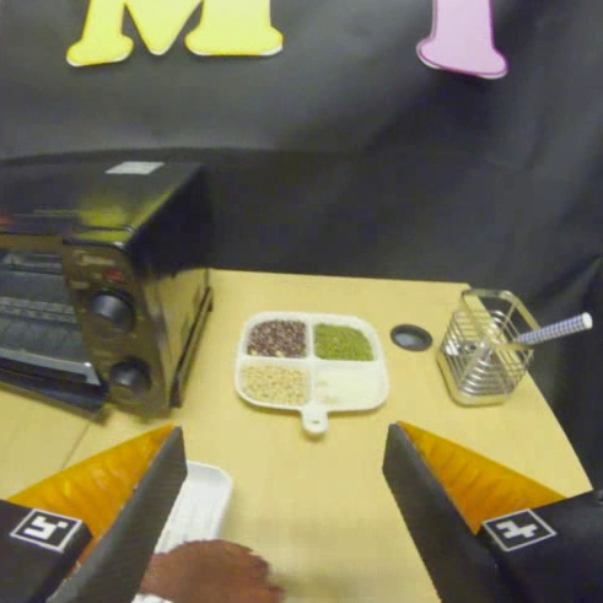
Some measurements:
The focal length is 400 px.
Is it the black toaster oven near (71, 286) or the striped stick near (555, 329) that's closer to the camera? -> The black toaster oven
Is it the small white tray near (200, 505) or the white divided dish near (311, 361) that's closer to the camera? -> The small white tray
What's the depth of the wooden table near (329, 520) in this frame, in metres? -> Around 0.247 metres
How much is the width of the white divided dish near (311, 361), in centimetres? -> Around 16.1 centimetres
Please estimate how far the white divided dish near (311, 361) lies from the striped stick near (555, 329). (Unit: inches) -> Around 10.1 inches
